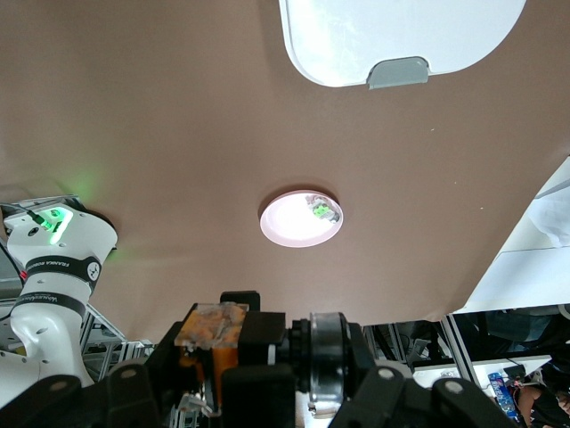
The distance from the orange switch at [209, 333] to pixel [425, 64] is 357 mm.
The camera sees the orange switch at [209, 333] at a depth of 130 mm.
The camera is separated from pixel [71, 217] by 691 mm.
